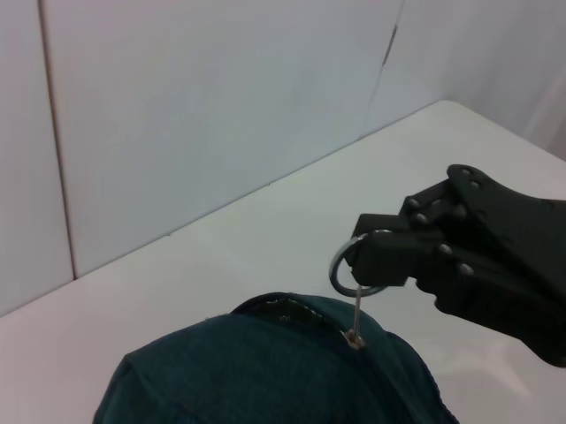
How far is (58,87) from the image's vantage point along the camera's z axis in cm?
32.4

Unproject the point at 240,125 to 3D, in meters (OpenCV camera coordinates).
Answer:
(-0.032, -0.077, 0.467)

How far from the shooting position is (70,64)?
1.051 ft

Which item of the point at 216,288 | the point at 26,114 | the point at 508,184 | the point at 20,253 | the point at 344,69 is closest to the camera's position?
the point at 26,114

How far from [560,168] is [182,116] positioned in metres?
0.51

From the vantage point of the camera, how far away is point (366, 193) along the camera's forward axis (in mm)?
578

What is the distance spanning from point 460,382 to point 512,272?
0.763 ft

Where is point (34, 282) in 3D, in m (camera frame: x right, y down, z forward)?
(-0.180, 0.050, 0.404)

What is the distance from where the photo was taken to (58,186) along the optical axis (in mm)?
369

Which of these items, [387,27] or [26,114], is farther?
[387,27]

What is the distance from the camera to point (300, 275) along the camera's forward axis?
47.5 centimetres

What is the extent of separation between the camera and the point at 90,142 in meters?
0.37

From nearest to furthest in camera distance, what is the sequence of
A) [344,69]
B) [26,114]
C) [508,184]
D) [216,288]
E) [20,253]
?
[26,114]
[20,253]
[216,288]
[344,69]
[508,184]

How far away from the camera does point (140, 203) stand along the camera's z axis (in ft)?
1.43

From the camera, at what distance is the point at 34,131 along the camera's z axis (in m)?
0.33

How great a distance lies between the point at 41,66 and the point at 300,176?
1.041ft

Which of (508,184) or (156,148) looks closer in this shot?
(156,148)

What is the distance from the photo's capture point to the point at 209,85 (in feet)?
1.35

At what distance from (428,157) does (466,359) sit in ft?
0.92

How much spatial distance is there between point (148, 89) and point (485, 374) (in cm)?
33.6

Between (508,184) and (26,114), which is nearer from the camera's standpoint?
(26,114)

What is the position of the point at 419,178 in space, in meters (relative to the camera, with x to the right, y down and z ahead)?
(0.162, -0.041, 0.614)

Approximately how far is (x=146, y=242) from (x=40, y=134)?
159 mm
